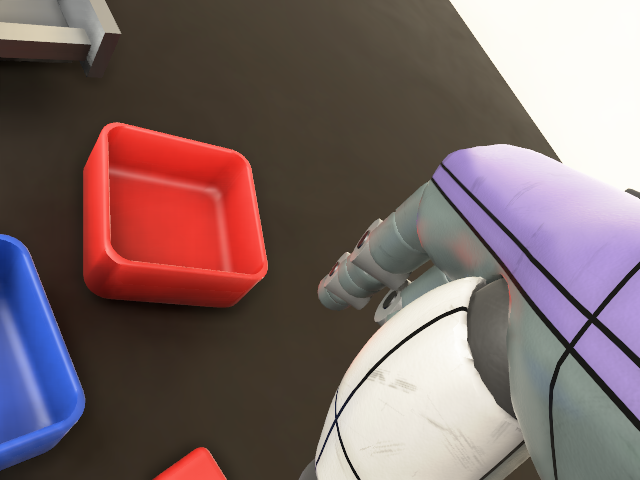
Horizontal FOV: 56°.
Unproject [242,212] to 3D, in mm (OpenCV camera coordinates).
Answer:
(-39, -14, 303)

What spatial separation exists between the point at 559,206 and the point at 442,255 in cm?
3.2

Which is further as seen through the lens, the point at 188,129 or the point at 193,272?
the point at 188,129

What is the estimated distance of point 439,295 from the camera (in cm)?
9.4

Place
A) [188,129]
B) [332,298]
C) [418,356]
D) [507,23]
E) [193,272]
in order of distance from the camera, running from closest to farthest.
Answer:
[418,356] < [332,298] < [193,272] < [188,129] < [507,23]

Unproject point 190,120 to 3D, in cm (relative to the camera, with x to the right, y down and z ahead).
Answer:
(-7.5, -6.9, 34.9)

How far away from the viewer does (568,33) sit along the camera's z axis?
2.308ft

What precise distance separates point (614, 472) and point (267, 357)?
0.24m

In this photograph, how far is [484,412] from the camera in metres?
0.09

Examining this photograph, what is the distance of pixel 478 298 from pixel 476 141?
46.7 centimetres

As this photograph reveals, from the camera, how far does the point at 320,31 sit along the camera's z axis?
0.48 metres

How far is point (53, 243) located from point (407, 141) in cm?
28.8

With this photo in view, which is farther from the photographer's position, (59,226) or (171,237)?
(171,237)

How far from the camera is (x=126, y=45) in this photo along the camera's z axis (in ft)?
1.15

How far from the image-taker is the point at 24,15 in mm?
290

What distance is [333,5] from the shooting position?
1.697 feet

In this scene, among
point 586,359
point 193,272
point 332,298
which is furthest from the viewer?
point 193,272

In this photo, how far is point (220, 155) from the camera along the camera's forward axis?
30.4 cm

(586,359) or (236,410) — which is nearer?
(586,359)

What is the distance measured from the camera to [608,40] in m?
0.67

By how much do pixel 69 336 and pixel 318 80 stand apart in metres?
0.27

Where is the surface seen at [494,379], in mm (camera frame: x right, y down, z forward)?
(25, 20, 85)

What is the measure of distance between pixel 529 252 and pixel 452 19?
24.55 inches
